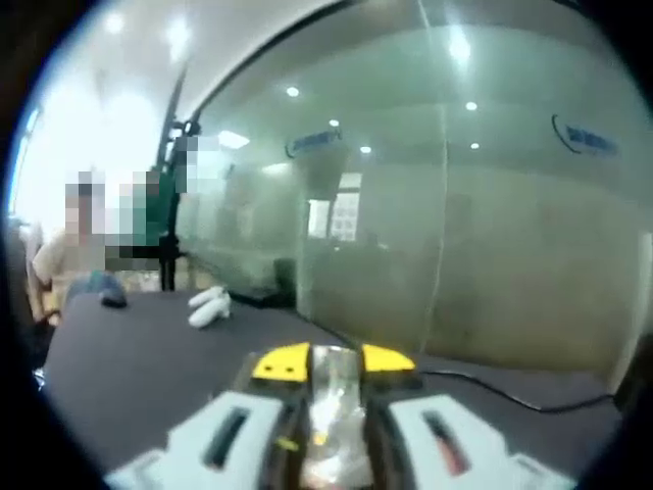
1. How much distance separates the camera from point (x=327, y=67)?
60.5cm
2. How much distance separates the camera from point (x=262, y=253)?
78.4cm
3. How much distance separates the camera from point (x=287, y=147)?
70.7cm
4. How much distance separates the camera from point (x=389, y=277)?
48.8cm
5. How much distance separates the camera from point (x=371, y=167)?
51.0cm
